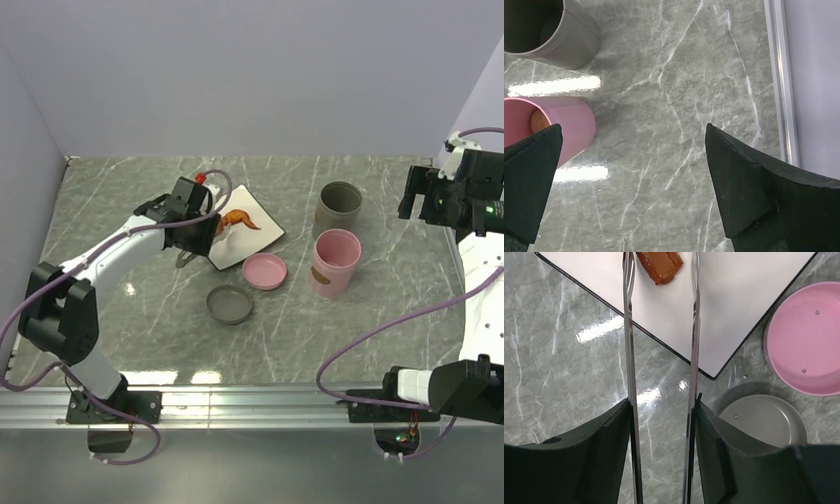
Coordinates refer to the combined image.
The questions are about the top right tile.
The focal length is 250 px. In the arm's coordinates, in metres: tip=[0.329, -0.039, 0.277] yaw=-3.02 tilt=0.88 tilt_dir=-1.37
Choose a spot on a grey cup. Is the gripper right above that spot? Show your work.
Grey cup: pixel (521, 8)
Going straight down, the gripper lands at: (656, 109)
Error right in the picture: about -0.179 m
Error up in the picture: about 0.143 m
Picture right, in the arm's axes = (cos(yaw), sin(yaw)) = (cos(-3.02), sin(-3.02)) = (-0.993, -0.121)
Picture up, in the arm's axes = (-sin(yaw), cos(yaw)) = (0.121, -0.993)
Move = error right * picture right + error up * picture up = -0.179 * (-0.993, -0.121) + 0.143 * (0.121, -0.993) = (0.195, -0.120) m
Goal = tip + move = (0.329, -0.039) + (0.195, -0.120) = (0.524, -0.159) m
Length of the move = sqrt(0.195^2 + (-0.120)^2) = 0.229 m
Lined up (within 0.02 m)? 0.229 >= 0.02, so no
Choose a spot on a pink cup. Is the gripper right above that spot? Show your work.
Pink cup: pixel (515, 133)
Going straight down, the gripper lands at: (656, 109)
Error right in the picture: about -0.200 m
Error up in the picture: about -0.031 m
Picture right, in the arm's axes = (cos(yaw), sin(yaw)) = (cos(-3.02), sin(-3.02)) = (-0.993, -0.121)
Picture up, in the arm's axes = (-sin(yaw), cos(yaw)) = (0.121, -0.993)
Move = error right * picture right + error up * picture up = -0.200 * (-0.993, -0.121) + (-0.031) * (0.121, -0.993) = (0.195, 0.055) m
Goal = tip + move = (0.329, -0.039) + (0.195, 0.055) = (0.524, 0.016) m
Length of the move = sqrt(0.195^2 + 0.055^2) = 0.203 m
Lined up (within 0.02 m)? 0.203 >= 0.02, so no
